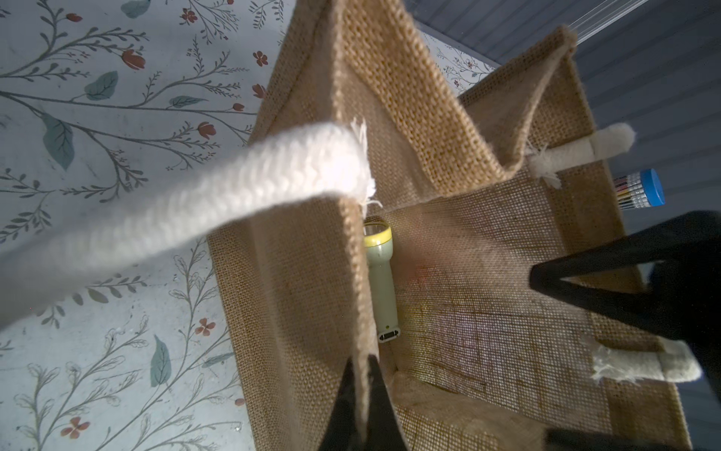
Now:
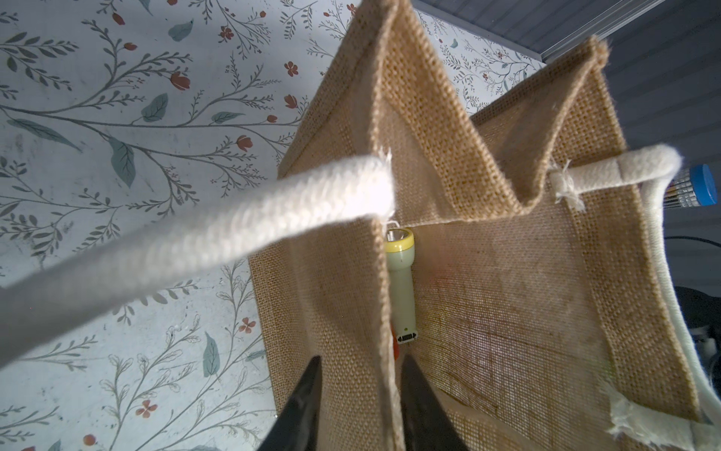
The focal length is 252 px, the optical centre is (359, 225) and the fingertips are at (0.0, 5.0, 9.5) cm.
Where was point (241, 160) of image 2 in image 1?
[203, 147]
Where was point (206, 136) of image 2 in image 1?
[162, 120]
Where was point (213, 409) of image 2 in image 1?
[161, 424]
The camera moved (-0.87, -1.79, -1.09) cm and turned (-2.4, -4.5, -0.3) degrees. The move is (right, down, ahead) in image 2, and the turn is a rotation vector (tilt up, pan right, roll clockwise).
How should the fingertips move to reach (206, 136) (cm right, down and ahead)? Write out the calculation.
Match in image 1: (162, 120)
Lens distortion: small
Without the rotation = (162, 120) rotated by (2.4, 4.5, 0.3) degrees = (190, 113)
Shift in y = 113 − 136 = -23 px
Pixels from centre = 113 − 225 = -112 px
Depth = (focal length × move down − pixels from centre × move ahead) / shift = (252 × (-1.79) − (-112) × (-1.09)) / (-23) = (-451.08 − 122.08) / (-23) = -573.16 / (-23) = 24.9 cm
Right of the camera ≈ -15.1 cm
Down from the camera ≈ -8.2 cm
From the fingertips = (right, down, depth) − fingertips = (-15.1, -8.2, 24.9) − (0.0, 5.0, 9.5) = (-15.1, -13.2, 15.4) cm
Between the fingers? no
